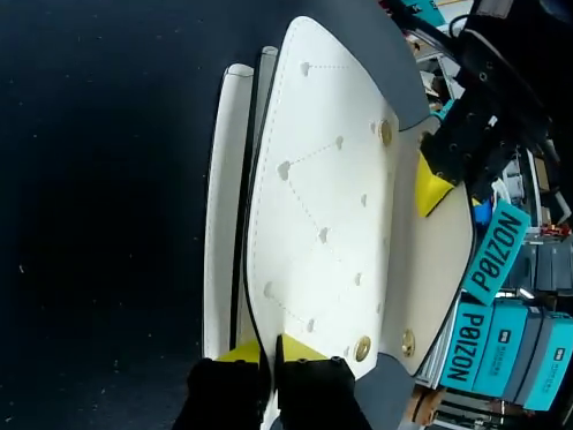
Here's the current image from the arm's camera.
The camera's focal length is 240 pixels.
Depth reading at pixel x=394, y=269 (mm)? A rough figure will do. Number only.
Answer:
166
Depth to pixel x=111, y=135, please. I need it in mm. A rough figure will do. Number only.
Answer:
84
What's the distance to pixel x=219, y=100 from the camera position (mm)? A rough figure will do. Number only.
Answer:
122
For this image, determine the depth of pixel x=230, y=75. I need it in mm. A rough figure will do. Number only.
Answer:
127
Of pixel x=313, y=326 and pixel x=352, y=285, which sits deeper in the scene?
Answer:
pixel x=352, y=285
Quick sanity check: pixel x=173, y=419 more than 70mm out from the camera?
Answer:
yes
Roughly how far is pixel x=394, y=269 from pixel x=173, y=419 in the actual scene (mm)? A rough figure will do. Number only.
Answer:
177
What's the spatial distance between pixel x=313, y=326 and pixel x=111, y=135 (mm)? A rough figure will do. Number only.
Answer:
136
